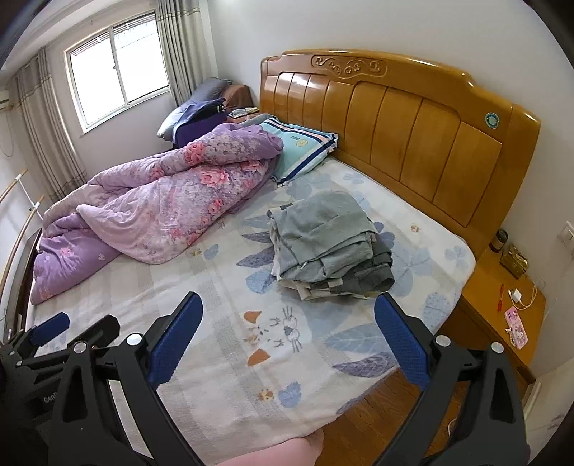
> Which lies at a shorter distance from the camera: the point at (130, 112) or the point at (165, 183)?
Closer: the point at (165, 183)
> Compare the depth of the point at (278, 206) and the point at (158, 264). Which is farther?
The point at (278, 206) is deeper.
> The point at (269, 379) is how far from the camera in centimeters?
The depth is 48 cm.
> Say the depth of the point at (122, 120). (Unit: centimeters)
That's 204 cm.
